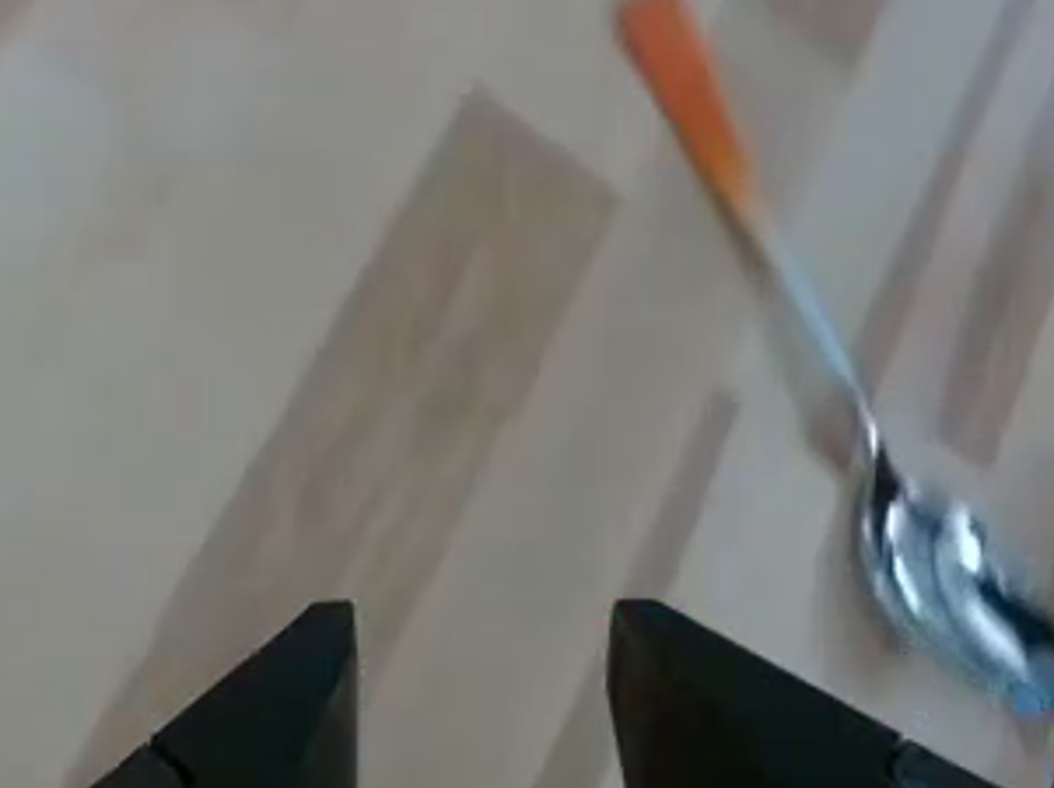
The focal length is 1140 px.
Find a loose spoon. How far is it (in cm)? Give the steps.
Pixel: (933, 569)
Endpoints: (614, 22), (1026, 718)
Span in pixels = sqrt((1026 - 614)^2 + (718 - 22)^2) = 809 px
Actual span: about 19.9 cm
Depth = focal length * actual span / span in pixels = 1140 * 19.9 / 809 = 28.0 cm
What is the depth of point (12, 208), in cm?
22.5
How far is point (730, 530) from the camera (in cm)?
27.7
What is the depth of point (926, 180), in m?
0.314
